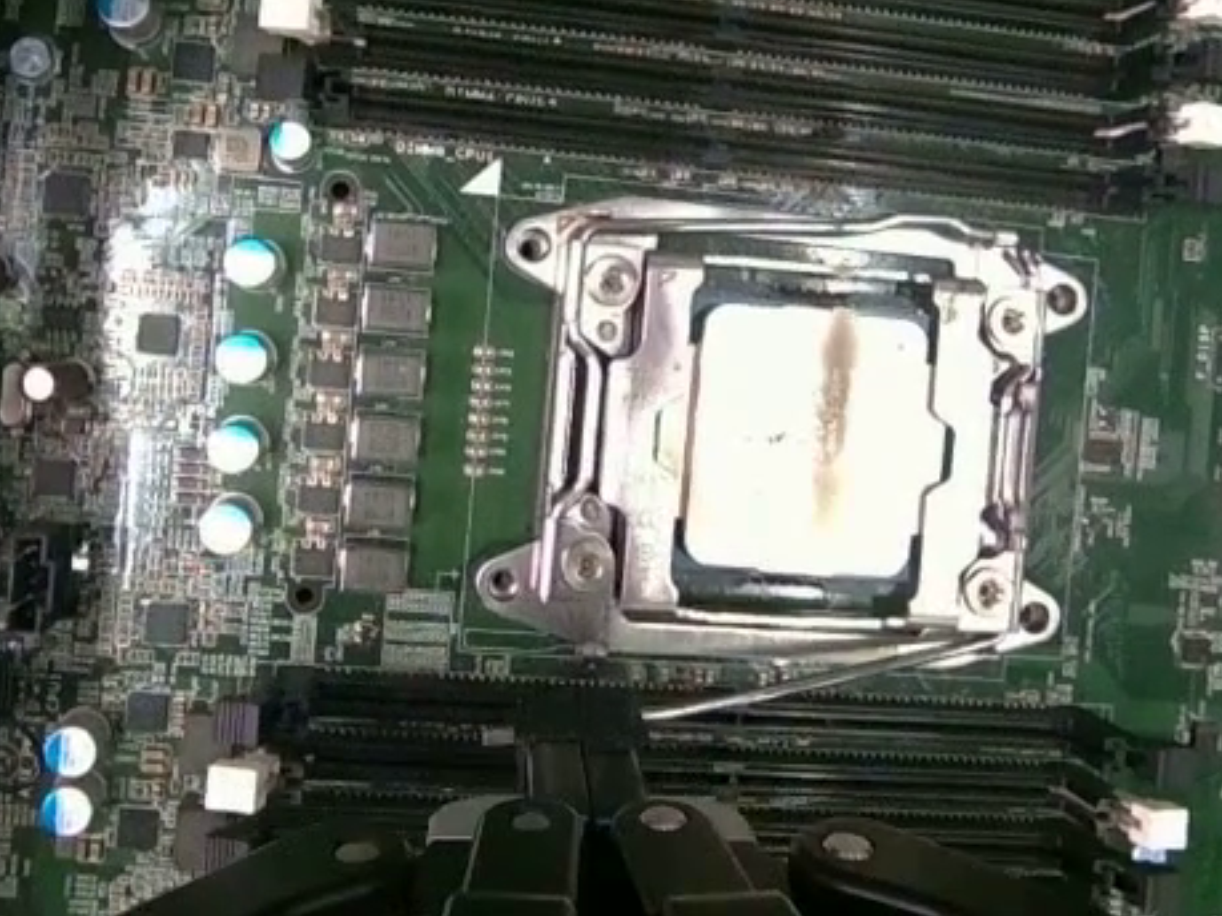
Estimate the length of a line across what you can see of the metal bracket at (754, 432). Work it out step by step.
True size ≈ 8.3 cm
Edge pixels: (556, 418), (1034, 453)
Apparent size = sqrt((1034 - 556)^2 + (453 - 418)^2) = 479 px
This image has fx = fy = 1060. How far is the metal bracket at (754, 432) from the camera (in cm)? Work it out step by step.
Depth = focal length * true size / apparent size = 1060 * 8.3 / 479 = 18.4 cm
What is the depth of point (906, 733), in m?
0.182
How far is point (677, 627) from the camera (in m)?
0.178
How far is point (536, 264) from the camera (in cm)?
17.5
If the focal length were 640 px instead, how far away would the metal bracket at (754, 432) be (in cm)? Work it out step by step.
Depth = focal length * true size / apparent size = 640 * 8.3 / 479 = 11.1 cm
